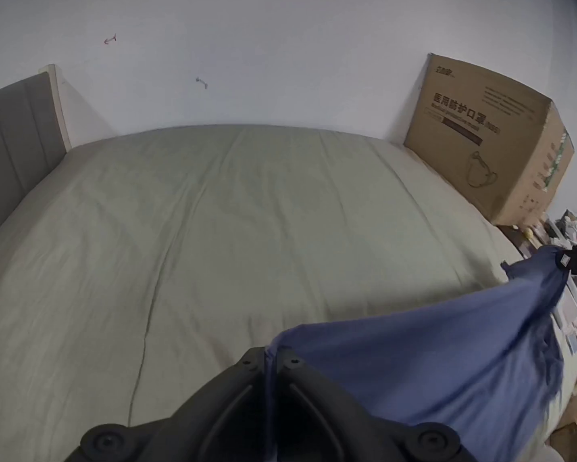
Between the point at (107, 193) and the point at (385, 193), the one closer to the camera is the point at (107, 193).
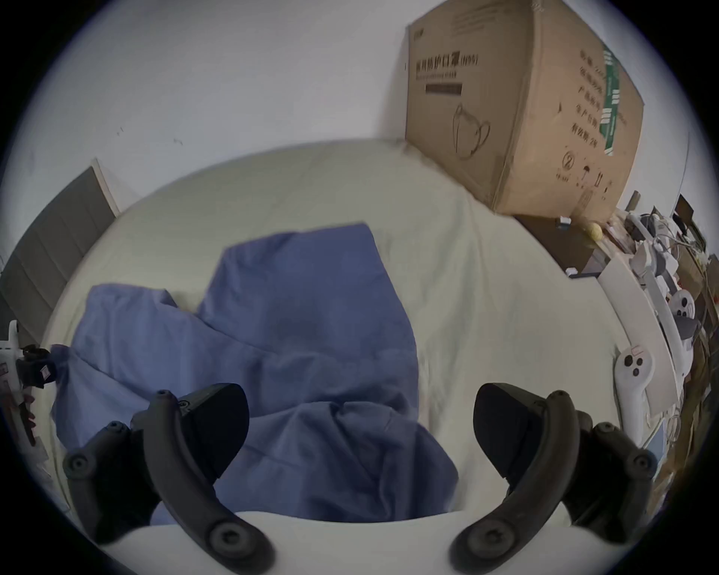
Between the point at (200, 343) and the point at (427, 203), the one closer to the camera is the point at (200, 343).
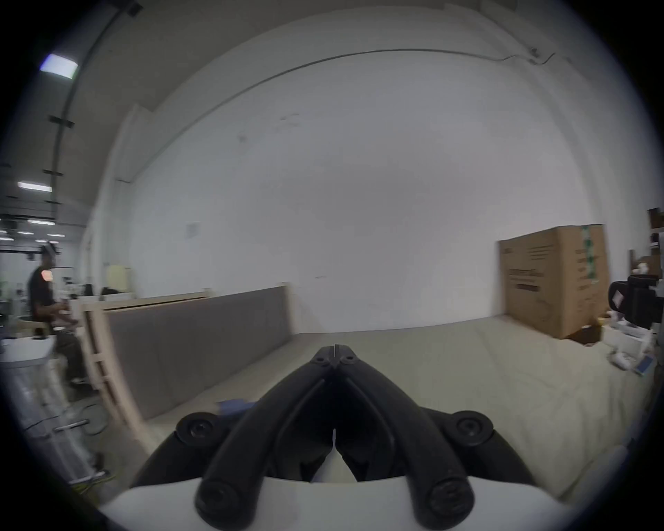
Between the point at (282, 109) and the point at (183, 210), the one closer to the camera is the point at (282, 109).
